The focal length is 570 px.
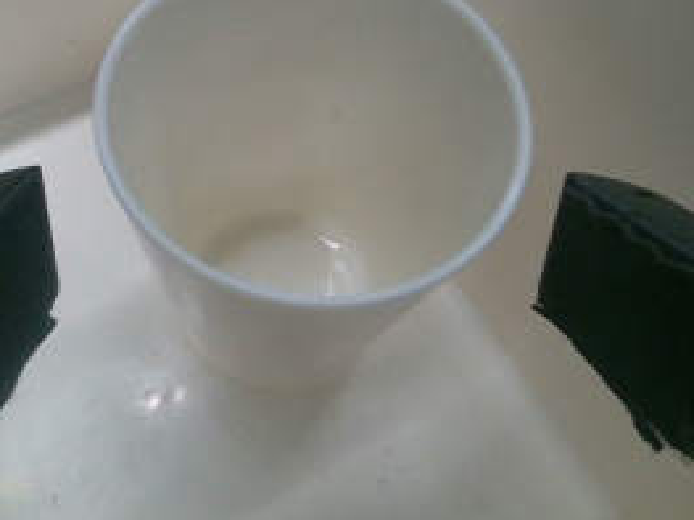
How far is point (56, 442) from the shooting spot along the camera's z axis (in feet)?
0.512

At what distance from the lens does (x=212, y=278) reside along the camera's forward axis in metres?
0.083

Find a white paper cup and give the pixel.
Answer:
(315,183)

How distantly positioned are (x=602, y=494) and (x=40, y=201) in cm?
17.6

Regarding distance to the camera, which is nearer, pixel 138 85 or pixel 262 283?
pixel 138 85

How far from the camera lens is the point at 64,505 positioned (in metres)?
0.151

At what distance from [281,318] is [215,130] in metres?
0.071

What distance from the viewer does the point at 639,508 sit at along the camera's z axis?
17.3 centimetres

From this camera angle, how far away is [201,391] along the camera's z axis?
170mm

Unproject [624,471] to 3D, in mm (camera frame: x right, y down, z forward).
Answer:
(76, 59, 173)

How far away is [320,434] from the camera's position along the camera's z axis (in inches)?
6.82

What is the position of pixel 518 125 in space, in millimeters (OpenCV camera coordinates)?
(28, -22, 99)

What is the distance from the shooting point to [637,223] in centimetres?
8.2

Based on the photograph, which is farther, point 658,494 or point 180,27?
point 658,494

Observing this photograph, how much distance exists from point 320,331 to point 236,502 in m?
0.083

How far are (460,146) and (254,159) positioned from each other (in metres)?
0.068

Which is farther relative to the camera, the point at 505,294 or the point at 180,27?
the point at 505,294

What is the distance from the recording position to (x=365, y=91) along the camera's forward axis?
0.443 ft
